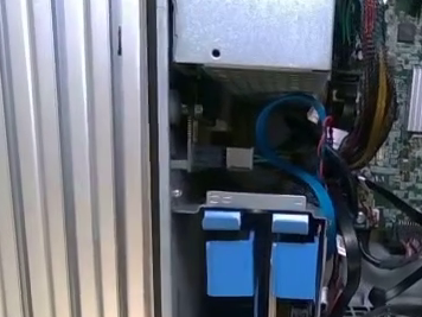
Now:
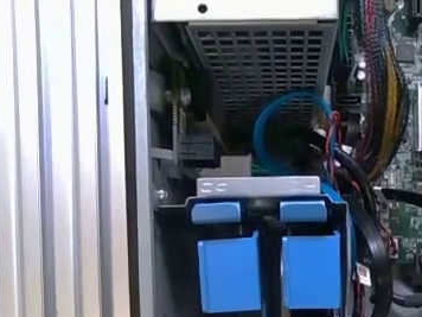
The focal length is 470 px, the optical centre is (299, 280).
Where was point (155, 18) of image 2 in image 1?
[176, 60]
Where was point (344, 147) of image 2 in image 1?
[335, 140]
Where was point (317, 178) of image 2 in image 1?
[303, 196]
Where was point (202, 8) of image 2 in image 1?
[215, 53]
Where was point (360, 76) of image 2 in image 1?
[360, 57]
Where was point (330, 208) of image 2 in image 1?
[312, 222]
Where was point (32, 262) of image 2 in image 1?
[55, 203]
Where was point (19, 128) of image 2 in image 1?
[38, 76]
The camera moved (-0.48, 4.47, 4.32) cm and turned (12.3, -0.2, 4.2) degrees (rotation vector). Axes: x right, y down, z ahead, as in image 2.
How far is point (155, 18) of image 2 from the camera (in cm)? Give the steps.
Match in image 1: (176, 60)
Lens distortion: small
With the camera's turn undone = (176, 60) rotated by (-12.3, 0.2, -4.2) degrees = (175, 182)
Shift in y = 182 − 18 = 164 px
Pixels from centre = 182 − 280 = -98 px
Depth = (focal length × move down − pixels from centre × move ahead) ÷ shift = (470 × 4.47 − (-98) × 4.32) ÷ 164 = (2100.9 − (-423.36)) ÷ 164 = 2524.26 ÷ 164 = 15.4 cm
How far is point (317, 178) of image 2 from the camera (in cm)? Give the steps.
Match in image 1: (303, 196)
Lens distortion: small
With the camera's turn undone = (303, 196) rotated by (-12.3, 0.2, -4.2) degrees = (302, 298)
Shift in y = 298 − 178 = 120 px
Pixels from centre = 298 − 280 = 18 px
Depth = (focal length × move down − pixels from centre × move ahead) ÷ shift = (470 × 4.47 − 18 × 4.32) ÷ 120 = (2100.9 − 77.76) ÷ 120 = 2023.14 ÷ 120 = 16.9 cm
